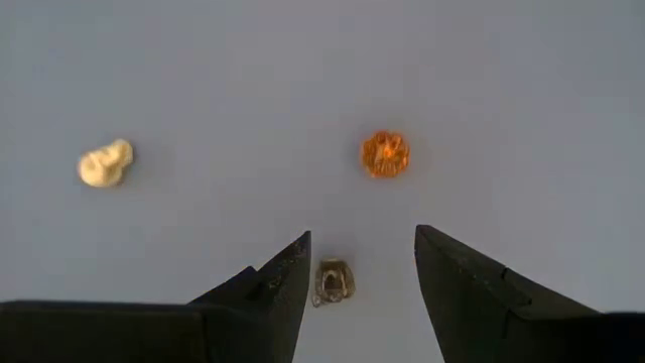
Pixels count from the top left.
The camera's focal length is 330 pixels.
If the white skull at (104, 164) were picked up and set down at the orange pumpkin, it would have traveled across the image to the right.
Since the dark skull at (331, 280) won't move, the white skull at (104, 164) must go to the right in the image to meet it.
Sliding the orange pumpkin over to the dark skull at (331, 280) would move it in the image in this vertical direction: down.
Looking at the image, the dark skull at (331, 280) is positioned relative to the white skull at (104, 164) in this vertical direction: down.
